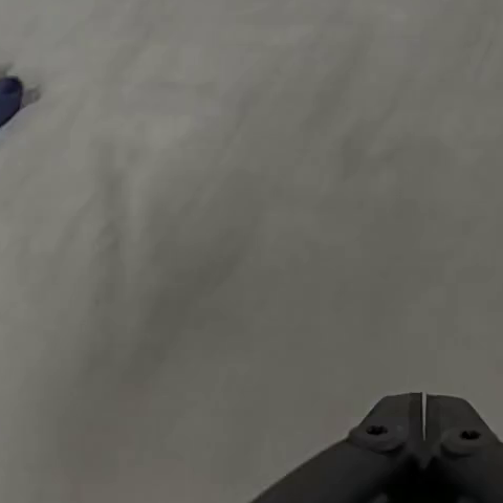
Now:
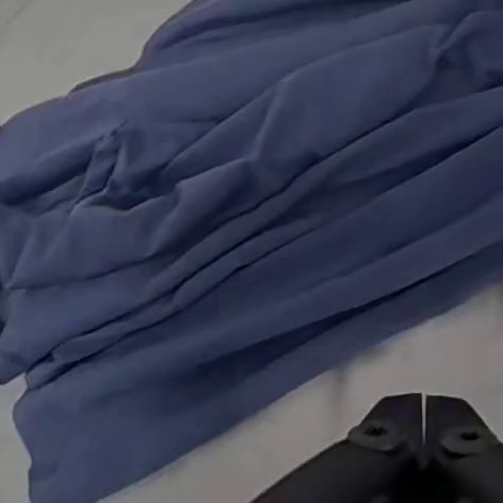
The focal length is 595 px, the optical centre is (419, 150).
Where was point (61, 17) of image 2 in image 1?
out of view
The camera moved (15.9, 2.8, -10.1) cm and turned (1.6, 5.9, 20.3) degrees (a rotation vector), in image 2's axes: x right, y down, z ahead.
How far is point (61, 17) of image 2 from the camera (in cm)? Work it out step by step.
Same point in image 1: out of view, so can't triangulate
Estimated depth ≈ 55.9 cm
